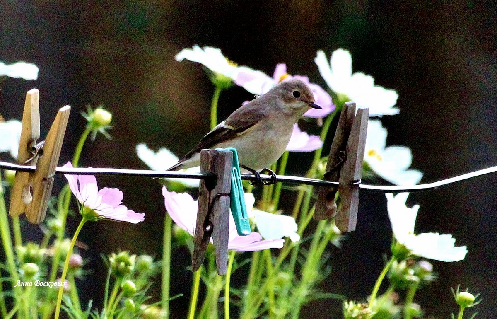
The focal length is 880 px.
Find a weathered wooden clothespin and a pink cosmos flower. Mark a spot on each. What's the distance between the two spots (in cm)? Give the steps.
Weathered wooden clothespin: at (37, 156), depth ≈ 41.4 cm
Pink cosmos flower: at (189, 223), depth ≈ 47.4 cm
Offset across the image ≈ 7.6 cm
Depth offset = 47.4 − 41.4 = 6.0 cm
Total distance = √(offset across the image² + depth offset²) = √(7.6² + 6.0²) = 9.7 cm
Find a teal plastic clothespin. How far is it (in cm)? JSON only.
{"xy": [238, 196], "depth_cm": 43.1}
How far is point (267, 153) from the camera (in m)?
0.636
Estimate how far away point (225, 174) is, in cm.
42.6
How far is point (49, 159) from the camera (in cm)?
41.0
